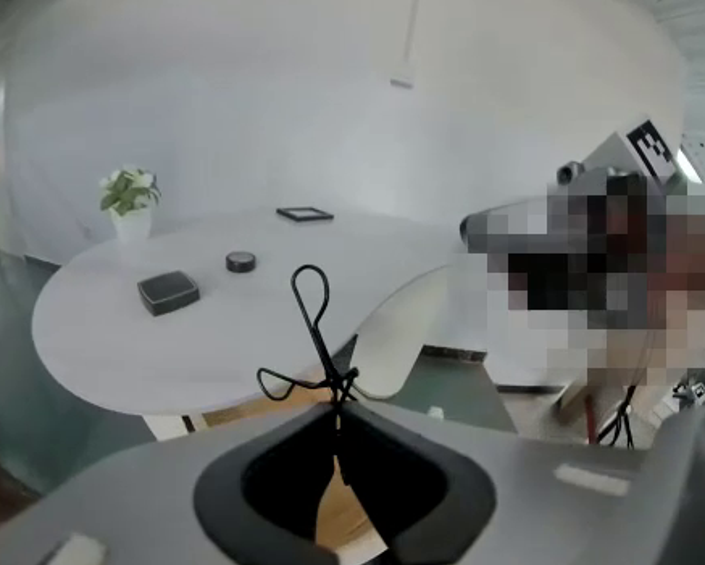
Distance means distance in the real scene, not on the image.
measured distance the spot at pixel x=420, y=159 to the spot at pixel x=349, y=270 - 0.783 m.
the spot at pixel x=126, y=404 depth estimate - 0.144 m.
depth excess of the spot at pixel x=349, y=270 over the spot at pixel x=166, y=281 - 0.186 m.
the spot at pixel x=326, y=207 distance from viewpoint - 1.071 m.
3D distance between the spot at pixel x=166, y=281 and the spot at pixel x=326, y=207 - 0.877 m.
estimated depth of the spot at pixel x=420, y=159 - 0.972 m.
line length the spot at pixel x=126, y=404 to the spot at pixel x=129, y=186 - 0.400 m.
